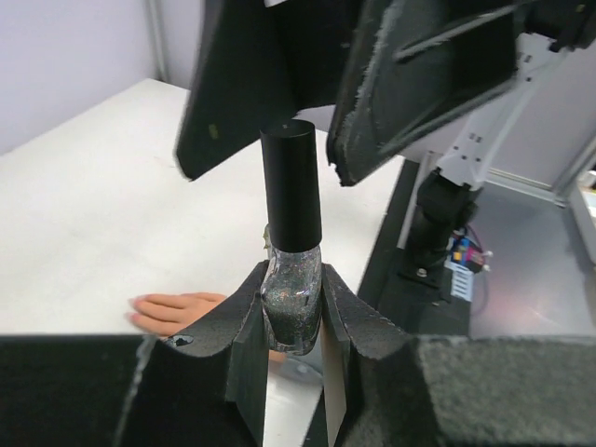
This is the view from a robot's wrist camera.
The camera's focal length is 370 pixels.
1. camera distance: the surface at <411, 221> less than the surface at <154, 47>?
Yes.
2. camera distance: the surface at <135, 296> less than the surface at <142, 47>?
Yes.
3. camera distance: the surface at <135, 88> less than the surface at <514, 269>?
No.
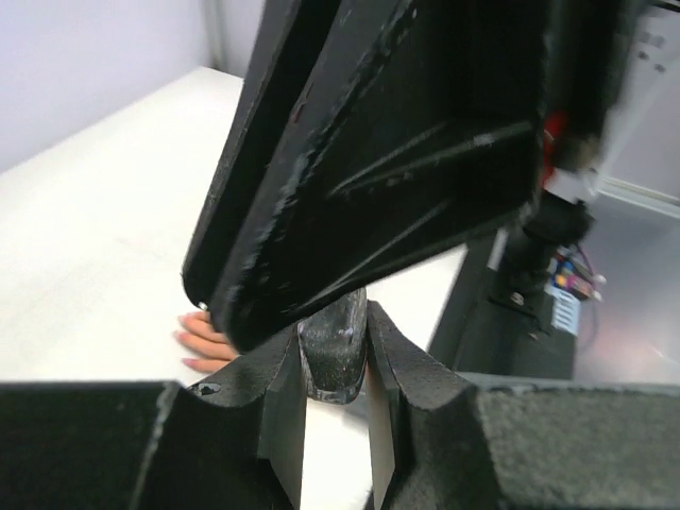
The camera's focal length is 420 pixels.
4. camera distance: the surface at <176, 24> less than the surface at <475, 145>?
No.
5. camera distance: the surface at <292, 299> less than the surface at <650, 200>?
Yes.
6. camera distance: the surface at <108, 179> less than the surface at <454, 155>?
No.
